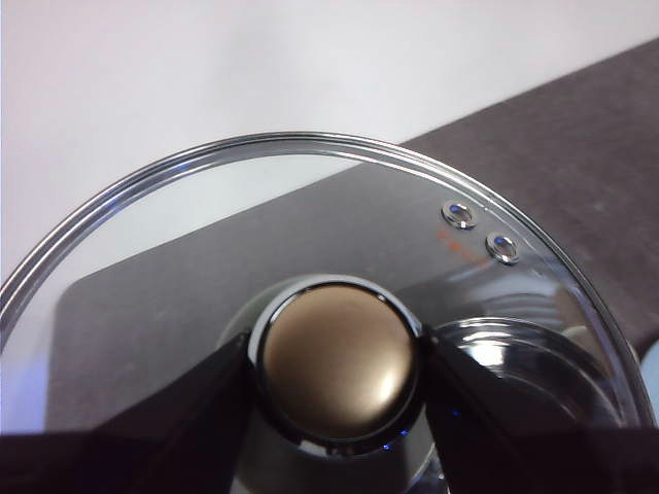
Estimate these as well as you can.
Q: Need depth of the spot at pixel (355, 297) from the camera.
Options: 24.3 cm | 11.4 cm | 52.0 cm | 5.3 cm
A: 11.4 cm
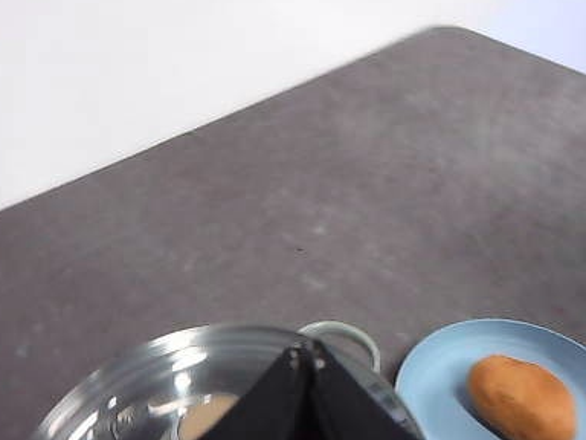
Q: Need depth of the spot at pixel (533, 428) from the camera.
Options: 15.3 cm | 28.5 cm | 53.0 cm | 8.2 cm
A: 53.0 cm
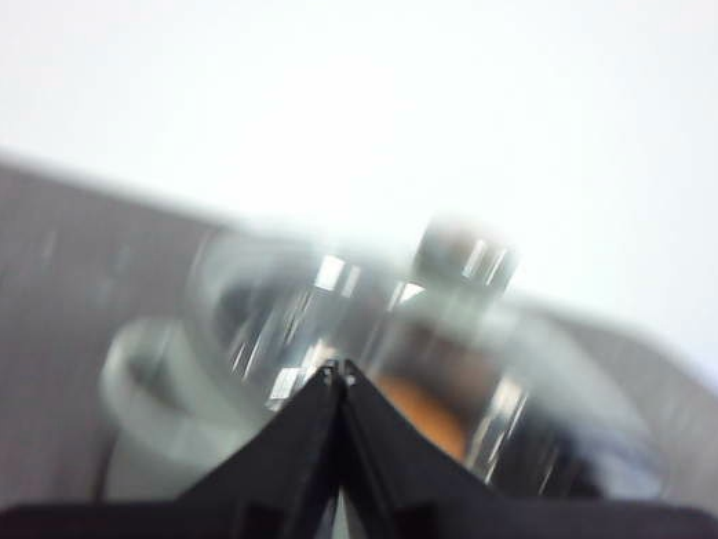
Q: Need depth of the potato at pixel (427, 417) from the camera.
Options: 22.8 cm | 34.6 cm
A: 34.6 cm
